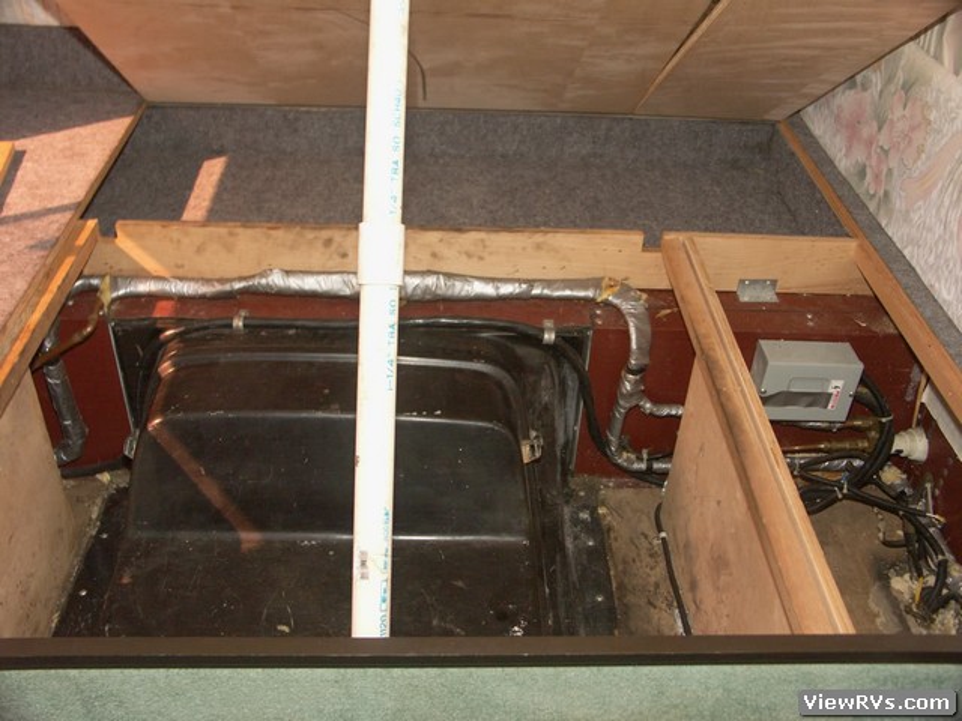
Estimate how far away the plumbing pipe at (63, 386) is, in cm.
184.7
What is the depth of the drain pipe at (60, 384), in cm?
184.7
